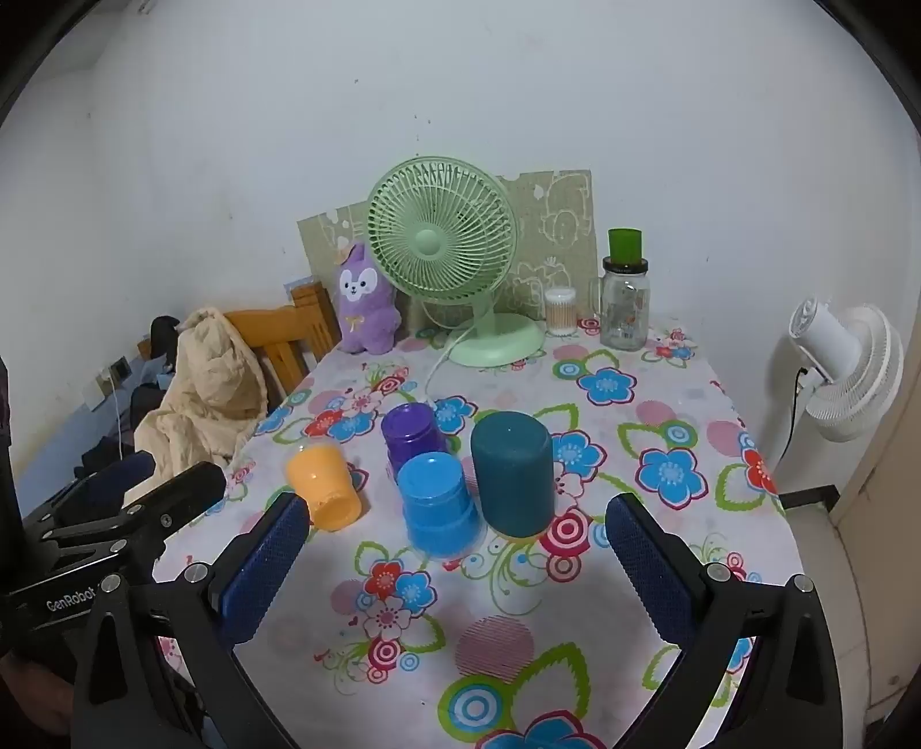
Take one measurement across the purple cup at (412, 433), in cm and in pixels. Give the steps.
Physical size ≈ 5.1 cm
Edges: (387, 445), (436, 422)
Apparent size = √((436 − 387)² + (445 − 422)²) = 54 px
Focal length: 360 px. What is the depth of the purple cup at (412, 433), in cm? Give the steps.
Distance = focal length × physical size ÷ apparent size = 360 × 5.1 ÷ 54 = 34.0 cm
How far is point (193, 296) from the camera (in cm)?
81.8
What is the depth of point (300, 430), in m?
0.502
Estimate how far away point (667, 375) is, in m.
0.445
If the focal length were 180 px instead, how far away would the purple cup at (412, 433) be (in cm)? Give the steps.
Distance = focal length × physical size ÷ apparent size = 180 × 5.1 ÷ 54 = 17.0 cm
